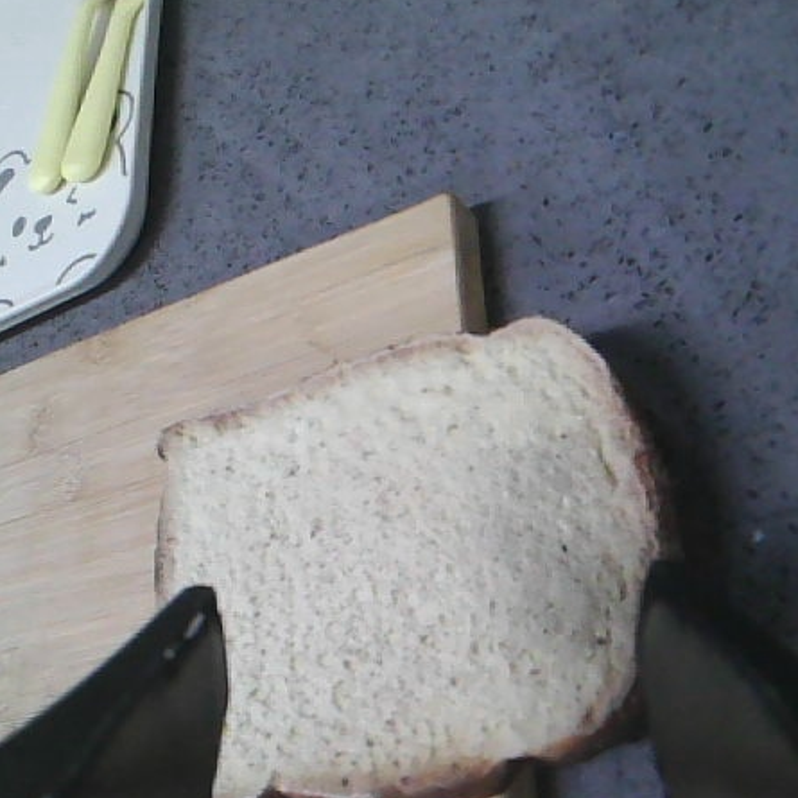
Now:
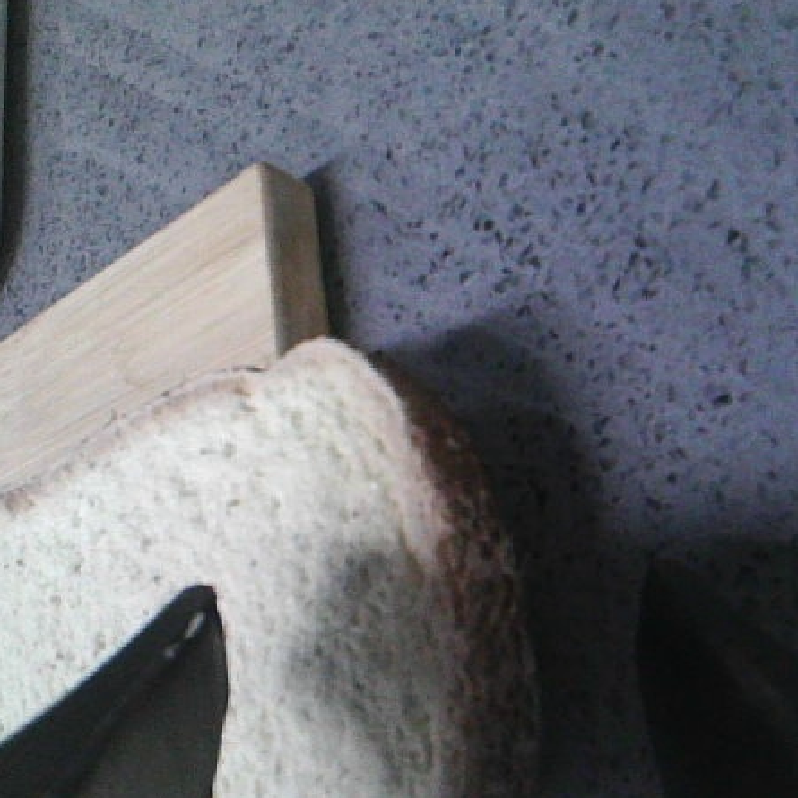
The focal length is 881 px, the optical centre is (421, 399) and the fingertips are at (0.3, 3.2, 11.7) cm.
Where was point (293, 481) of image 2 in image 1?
[508, 413]
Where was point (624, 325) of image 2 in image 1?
[740, 339]
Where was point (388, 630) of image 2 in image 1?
[589, 512]
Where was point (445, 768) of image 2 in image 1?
[639, 596]
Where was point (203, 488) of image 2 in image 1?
[424, 416]
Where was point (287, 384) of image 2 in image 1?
[506, 346]
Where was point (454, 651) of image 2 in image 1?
[646, 524]
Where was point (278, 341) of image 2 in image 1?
[462, 324]
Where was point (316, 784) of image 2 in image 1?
[526, 614]
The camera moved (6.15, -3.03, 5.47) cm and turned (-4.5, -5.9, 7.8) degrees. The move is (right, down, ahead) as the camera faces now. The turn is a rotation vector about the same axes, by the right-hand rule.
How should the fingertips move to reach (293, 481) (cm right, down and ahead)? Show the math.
Match in image 1: (508, 413)
Lens distortion: small
Without the rotation = (508, 413) rotated by (4.5, 5.9, -7.8) degrees = (597, 325)
Disparity in x = 597 - 293 = 304 px
Pixels from centre = 597 - 421 = 176 px
Depth = (focal length * move right - pixels from centre * move ahead) / disparity = (881 * 6.15 - 176 * 5.47) / 304 = (5418.15 - 962.72) / 304 = 4455.43 / 304 = 14.7 cm
Right of the camera = (x - centre x) * depth / focal length = (293 - 421) * 14.7 / 881 = -2.1 cm
Down from the camera = (y - centre y) * depth / focal length = (481 - 399) * 14.7 / 881 = 1.4 cm
Offset = (right, down, depth) - fingertips = (-2.1, 1.4, 14.7) - (0.3, 3.2, 11.7) = (-2.4, -1.8, 3.0) cm
Would the fingertips close on that exact spot? no
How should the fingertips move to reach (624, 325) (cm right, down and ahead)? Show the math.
Match in image 1: (740, 339)
Lens distortion: small
Without the rotation = (740, 339) rotated by (4.5, 5.9, -7.8) degrees = (834, 213)
Disparity in x = 834 - 624 = 210 px
Pixels from centre = 834 - 421 = 413 px
Depth = (focal length * move right - pixels from centre * move ahead) / disparity = (881 * 6.15 - 413 * 5.47) / 210 = (5418.15 - 2259.11) / 210 = 3159.04 / 210 = 15.0 cm
Right of the camera = (x - centre x) * depth / focal length = (624 - 421) * 15.0 / 881 = 3.5 cm
Down from the camera = (y - centre y) * depth / focal length = (325 - 399) * 15.0 / 881 = -1.3 cm
Offset = (right, down, depth) - fingertips = (3.5, -1.3, 15.0) - (0.3, 3.2, 11.7) = (3.2, -4.5, 3.3) cm
Would the fingertips close on that exact spot? no
